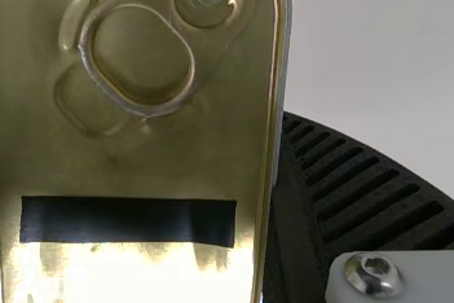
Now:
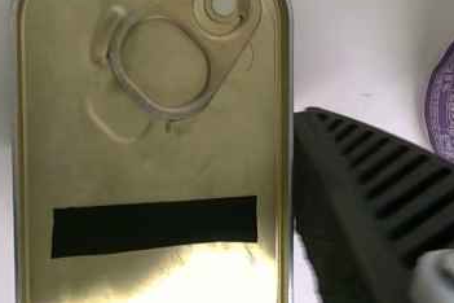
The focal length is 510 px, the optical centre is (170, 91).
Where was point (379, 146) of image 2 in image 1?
on the gripper
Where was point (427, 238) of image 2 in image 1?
on the gripper
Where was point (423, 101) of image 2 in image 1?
out of view
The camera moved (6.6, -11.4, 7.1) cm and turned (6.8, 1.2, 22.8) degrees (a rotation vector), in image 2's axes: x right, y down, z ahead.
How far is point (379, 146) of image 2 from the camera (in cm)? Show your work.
Match in image 1: it moves with the camera, so can't triangulate
Estimated depth ≈ 9.8 cm
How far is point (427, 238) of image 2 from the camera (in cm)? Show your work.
Match in image 1: it moves with the camera, so can't triangulate
Estimated depth ≈ 7.3 cm
